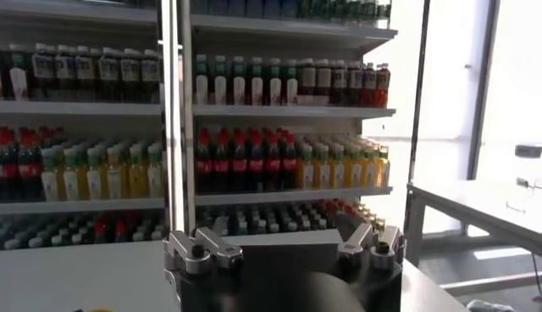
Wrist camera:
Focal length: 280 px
Q1. Depth to the spot at (289, 102), please. (in cm) Return JSON.
A1. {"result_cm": 117.3}

Q2. Depth to the spot at (514, 186), please. (in cm) Return JSON.
A2. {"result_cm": 110.3}

Q3. Depth to the spot at (42, 159), please. (in cm) Return JSON.
A3. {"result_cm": 100.7}

Q4. Depth to the spot at (206, 16), please. (in cm) Return JSON.
A4. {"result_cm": 106.0}

Q5. Depth to the spot at (463, 69), please. (in cm) Return JSON.
A5. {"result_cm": 200.0}

Q6. Depth to the spot at (157, 229), please. (in cm) Return JSON.
A6. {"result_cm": 116.6}

Q7. How far is the spot at (373, 114) from where the picture was taken? (in cm) Return JSON.
A7. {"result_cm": 123.5}

